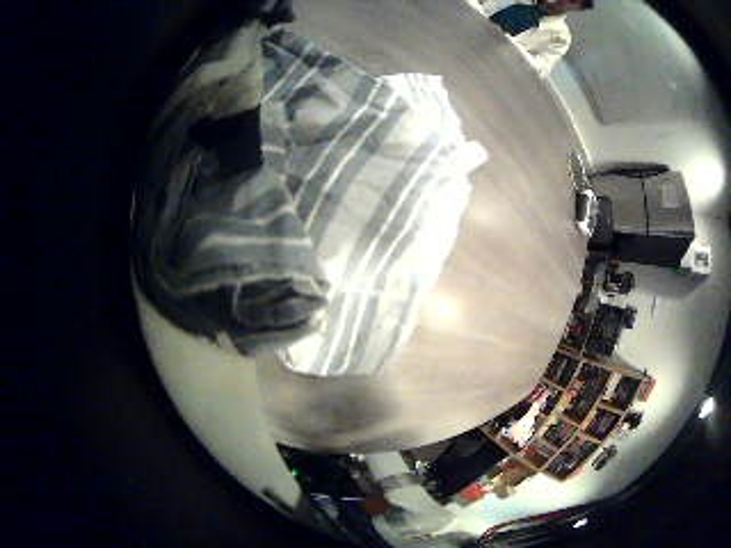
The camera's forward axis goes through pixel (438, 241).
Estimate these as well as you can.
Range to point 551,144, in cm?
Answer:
Approx. 40 cm.
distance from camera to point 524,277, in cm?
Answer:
Approx. 33 cm.
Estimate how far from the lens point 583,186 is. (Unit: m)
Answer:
Approx. 0.54 m.
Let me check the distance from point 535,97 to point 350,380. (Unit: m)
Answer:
Approx. 0.76 m.
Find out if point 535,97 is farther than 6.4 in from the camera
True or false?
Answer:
True.
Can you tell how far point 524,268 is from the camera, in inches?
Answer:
Approx. 13 in.
